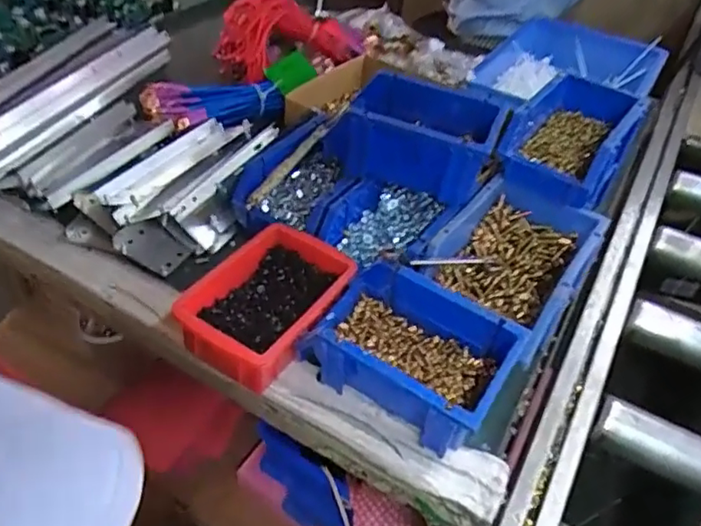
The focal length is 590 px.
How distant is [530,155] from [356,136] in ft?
0.605

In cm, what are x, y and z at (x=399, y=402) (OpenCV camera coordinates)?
(3.9, 11.2, 47.6)

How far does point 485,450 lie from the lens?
1.554 feet

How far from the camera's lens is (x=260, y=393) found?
0.482 m

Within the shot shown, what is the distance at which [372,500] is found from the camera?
59.8 cm

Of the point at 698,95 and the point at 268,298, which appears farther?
the point at 698,95

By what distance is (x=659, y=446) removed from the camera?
0.538 meters

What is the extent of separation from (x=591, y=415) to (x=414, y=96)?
0.363 metres

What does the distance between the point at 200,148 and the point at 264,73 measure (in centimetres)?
15.9

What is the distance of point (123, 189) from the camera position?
2.020 feet

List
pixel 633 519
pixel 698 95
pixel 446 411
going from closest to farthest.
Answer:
pixel 446 411, pixel 698 95, pixel 633 519

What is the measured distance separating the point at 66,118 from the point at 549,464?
65.6 cm

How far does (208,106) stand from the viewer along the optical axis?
0.731 m

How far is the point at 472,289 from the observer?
55.2 cm

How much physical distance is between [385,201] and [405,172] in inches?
1.61

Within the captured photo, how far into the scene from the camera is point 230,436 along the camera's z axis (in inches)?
31.89

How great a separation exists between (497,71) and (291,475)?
59.3 cm

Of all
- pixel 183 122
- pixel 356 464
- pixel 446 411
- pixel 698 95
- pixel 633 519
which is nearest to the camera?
pixel 446 411

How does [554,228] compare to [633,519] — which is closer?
[554,228]

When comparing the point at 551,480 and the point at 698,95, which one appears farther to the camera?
the point at 698,95

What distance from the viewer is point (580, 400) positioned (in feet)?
1.777

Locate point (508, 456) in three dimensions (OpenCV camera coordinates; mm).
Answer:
(126, 154, 472)

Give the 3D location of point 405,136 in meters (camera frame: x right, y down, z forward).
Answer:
(0.051, -0.117, 0.547)
